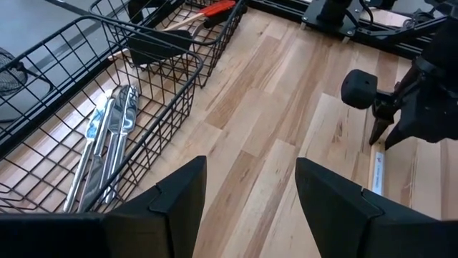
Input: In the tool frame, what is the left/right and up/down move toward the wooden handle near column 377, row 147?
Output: Right 24.2 cm / down 10.7 cm
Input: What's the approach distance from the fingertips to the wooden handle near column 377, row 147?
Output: 26.7 cm
